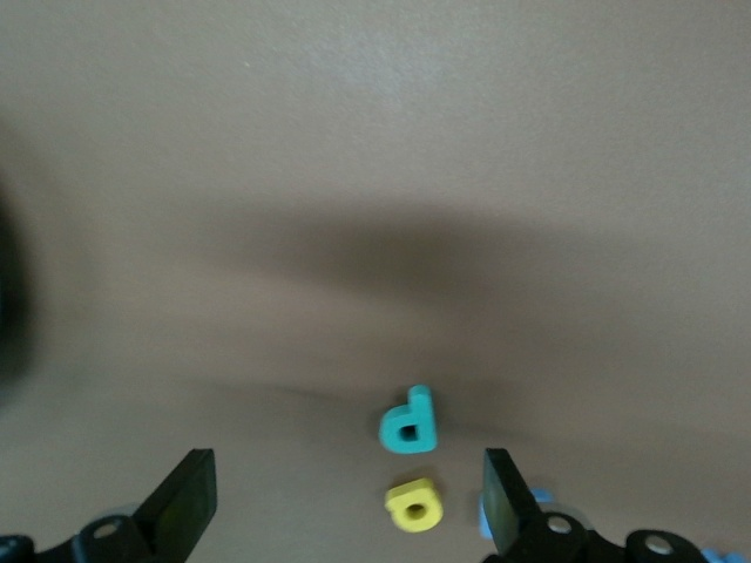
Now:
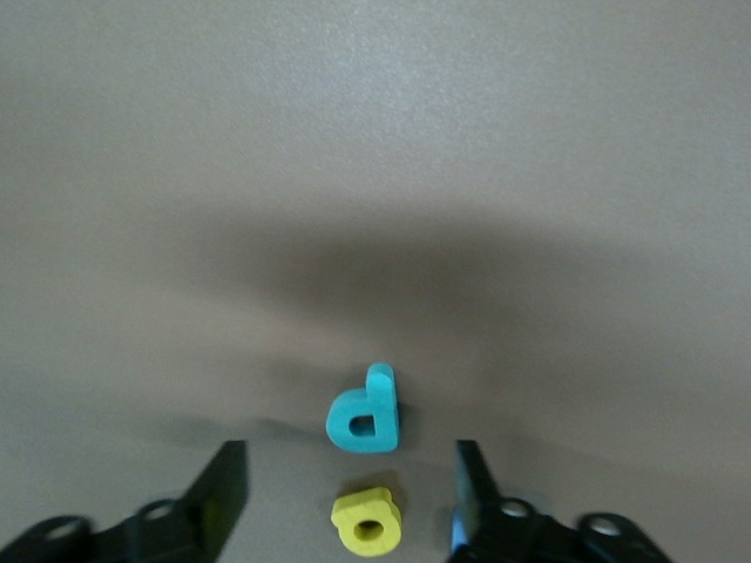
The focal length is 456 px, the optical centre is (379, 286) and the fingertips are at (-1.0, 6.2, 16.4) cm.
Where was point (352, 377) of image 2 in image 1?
[397, 396]
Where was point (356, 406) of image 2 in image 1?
[401, 419]
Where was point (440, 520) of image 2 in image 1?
[473, 500]
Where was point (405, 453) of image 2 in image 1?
[443, 450]
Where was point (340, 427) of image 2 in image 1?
[390, 436]
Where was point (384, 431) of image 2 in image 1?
[425, 436]
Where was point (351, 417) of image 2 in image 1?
[398, 428]
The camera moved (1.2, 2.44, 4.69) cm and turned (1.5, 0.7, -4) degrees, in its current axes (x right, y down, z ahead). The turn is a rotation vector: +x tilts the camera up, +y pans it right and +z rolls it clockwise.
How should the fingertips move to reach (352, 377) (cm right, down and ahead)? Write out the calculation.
In image 1: (397, 396)
Lens distortion: small
Without the rotation = (397, 396) rotated by (-1.5, -0.7, 4) degrees = (383, 409)
Disparity in y = 409 − 377 = 32 px
Pixels from centre = 409 − 286 = 123 px
Depth = (focal length × move down − pixels from centre × move ahead) / disparity = (456 × 2.44 − 123 × 4.69) / 32 = (1112.64 − 576.87) / 32 = 535.77 / 32 = 16.7 cm
Right of the camera = (x − centre x) × depth / focal length = (352 − 379) × 16.7 / 456 = -1.0 cm
Down from the camera = (y − centre y) × depth / focal length = (377 − 286) × 16.7 / 456 = 3.3 cm
From the fingertips = (right, down, depth) − fingertips = (-1.0, 3.3, 16.7) − (-1.0, 6.2, 16.4) = (0.0, -2.9, 0.3) cm
Between the fingers? no
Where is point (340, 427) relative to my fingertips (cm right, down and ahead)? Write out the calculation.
In image 1: (390, 436)
Lens distortion: small
Without the rotation = (390, 436) rotated by (-1.5, -0.7, 4) degrees = (374, 450)
Disparity in x = 374 − 340 = 34 px
Pixels from centre = 374 − 379 = -5 px
Depth = (focal length × move right − pixels from centre × move ahead) / disparity = (456 × 1.2 − (-5) × 4.69) / 34 = (547.2 − (-23.45)) / 34 = 570.65 / 34 = 16.8 cm
Right of the camera = (x − centre x) × depth / focal length = (340 − 379) × 16.8 / 456 = -1.4 cm
Down from the camera = (y − centre y) × depth / focal length = (427 − 286) × 16.8 / 456 = 5.2 cm
From the fingertips = (right, down, depth) − fingertips = (-1.4, 5.2, 16.8) − (-1.0, 6.2, 16.4) = (-0.4, -1.0, 0.4) cm
Between the fingers? yes
